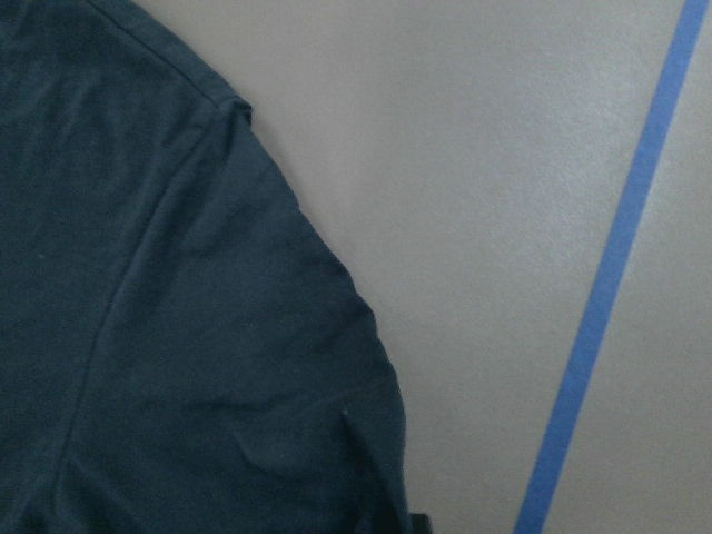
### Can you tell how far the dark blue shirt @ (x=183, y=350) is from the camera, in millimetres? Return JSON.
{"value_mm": 221}

